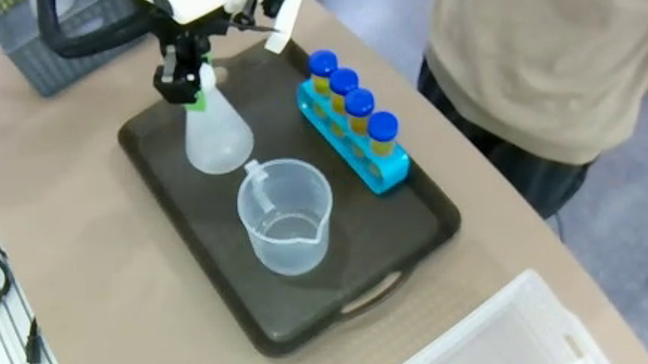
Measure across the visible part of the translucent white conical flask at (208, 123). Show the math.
Real size: about 6.7 cm
Opposite edges: (186, 138), (234, 108)
Apparent size = sqrt((234 - 186)^2 + (138 - 108)^2) = 57 px
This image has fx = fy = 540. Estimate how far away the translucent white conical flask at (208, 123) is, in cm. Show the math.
Depth = focal length * real size / apparent size = 540 * 6.7 / 57 = 63.5 cm
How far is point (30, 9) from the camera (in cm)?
88.5
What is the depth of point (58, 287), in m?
0.673
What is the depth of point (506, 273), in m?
0.600
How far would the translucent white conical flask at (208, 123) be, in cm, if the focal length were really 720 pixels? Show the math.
Depth = focal length * real size / apparent size = 720 * 6.7 / 57 = 84.6 cm
